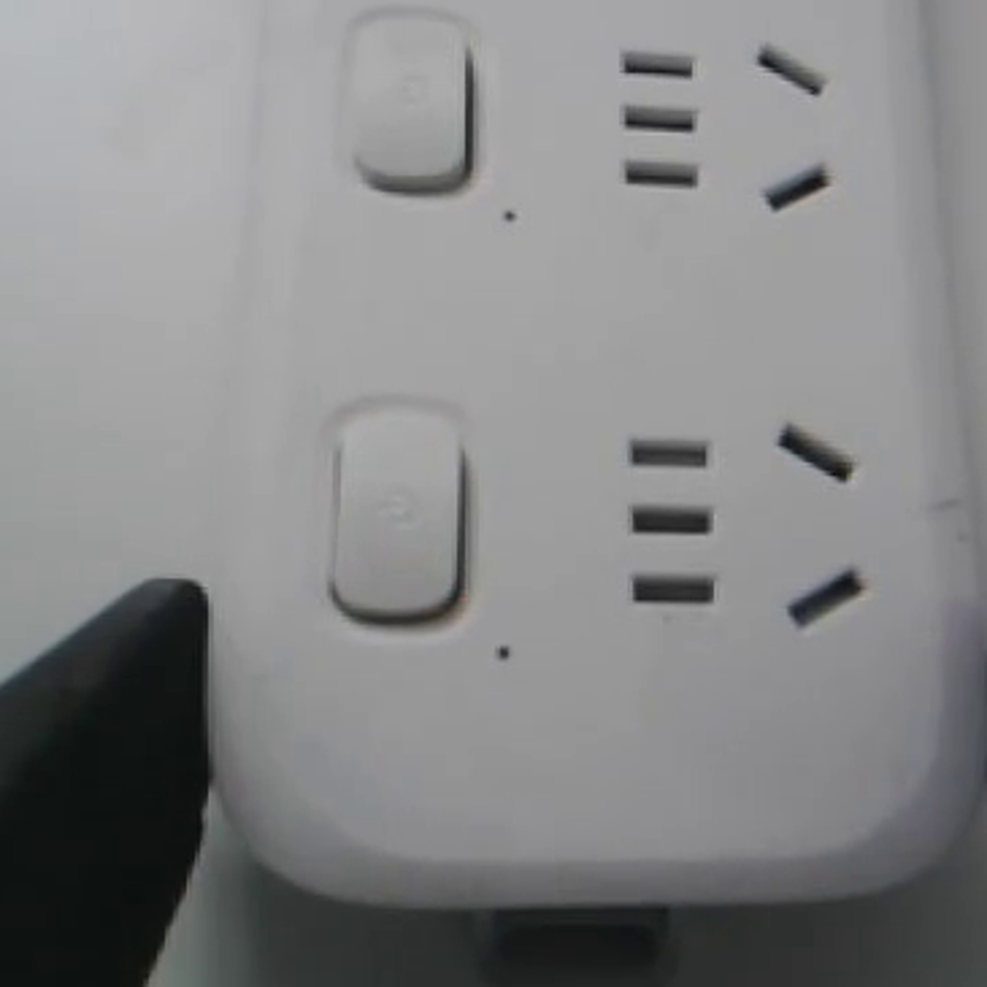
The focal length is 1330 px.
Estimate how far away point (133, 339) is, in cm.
15.0
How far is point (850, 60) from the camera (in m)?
0.142
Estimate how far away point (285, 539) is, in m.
0.117
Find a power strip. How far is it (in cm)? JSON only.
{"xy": [601, 617], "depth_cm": 11.7}
